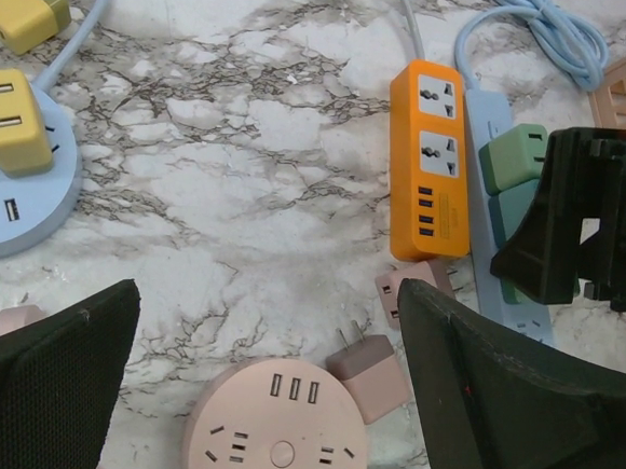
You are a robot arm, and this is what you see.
To push the teal cube plug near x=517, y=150 off the nearer of the photo's left and right edges, which side of it do I poke, left or right? Answer in JSON.

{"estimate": "left"}

If every pixel's x were replaced by width minus x, which side would the orange power strip land on, right or left? Answer in JSON.

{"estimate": "left"}

